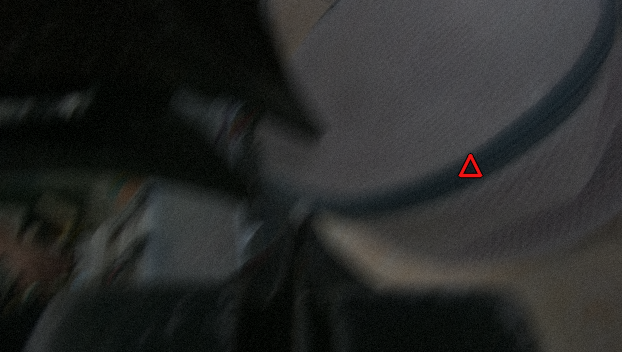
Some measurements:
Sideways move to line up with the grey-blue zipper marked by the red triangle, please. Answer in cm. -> right 5.5
